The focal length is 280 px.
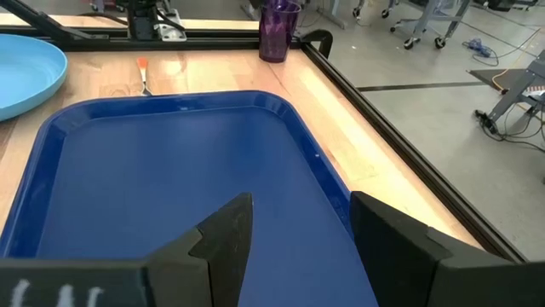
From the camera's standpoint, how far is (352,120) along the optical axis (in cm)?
49.5

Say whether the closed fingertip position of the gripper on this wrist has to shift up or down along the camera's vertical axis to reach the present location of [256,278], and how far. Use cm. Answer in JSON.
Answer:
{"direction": "down", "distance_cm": 10.4}

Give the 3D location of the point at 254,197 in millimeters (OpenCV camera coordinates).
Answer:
(-24, 53, 342)

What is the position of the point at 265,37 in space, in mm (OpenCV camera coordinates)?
(-18, -247, 576)

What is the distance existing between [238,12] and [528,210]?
3144 millimetres

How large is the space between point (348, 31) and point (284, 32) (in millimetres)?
3142

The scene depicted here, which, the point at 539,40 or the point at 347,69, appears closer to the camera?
the point at 347,69

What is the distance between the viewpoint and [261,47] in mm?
596

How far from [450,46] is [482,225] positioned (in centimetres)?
399.0

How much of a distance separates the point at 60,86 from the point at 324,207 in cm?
45.3

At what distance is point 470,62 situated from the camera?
316.0cm

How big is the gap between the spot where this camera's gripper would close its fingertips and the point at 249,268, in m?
0.20

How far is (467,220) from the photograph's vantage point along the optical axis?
0.35 meters

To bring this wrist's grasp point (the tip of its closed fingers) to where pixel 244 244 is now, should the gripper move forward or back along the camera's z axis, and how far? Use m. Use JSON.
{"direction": "back", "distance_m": 0.021}

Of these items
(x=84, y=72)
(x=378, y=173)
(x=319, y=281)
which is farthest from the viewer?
(x=84, y=72)

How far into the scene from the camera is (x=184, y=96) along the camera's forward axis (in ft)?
1.45

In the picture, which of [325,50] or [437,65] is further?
[437,65]

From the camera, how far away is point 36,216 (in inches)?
10.70

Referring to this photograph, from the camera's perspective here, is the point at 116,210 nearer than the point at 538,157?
Yes

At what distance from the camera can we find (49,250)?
0.26m

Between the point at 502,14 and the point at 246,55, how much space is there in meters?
6.08

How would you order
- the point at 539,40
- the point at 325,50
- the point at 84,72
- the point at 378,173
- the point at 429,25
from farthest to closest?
the point at 539,40, the point at 429,25, the point at 325,50, the point at 84,72, the point at 378,173

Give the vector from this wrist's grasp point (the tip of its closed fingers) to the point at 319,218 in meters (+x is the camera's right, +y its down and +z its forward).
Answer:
(0.046, 0.060, 0.225)

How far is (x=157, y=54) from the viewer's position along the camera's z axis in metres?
0.56

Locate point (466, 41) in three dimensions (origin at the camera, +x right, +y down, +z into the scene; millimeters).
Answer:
(2624, -1545, 3685)

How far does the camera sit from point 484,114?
2.26 m

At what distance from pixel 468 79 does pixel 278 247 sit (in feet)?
10.94
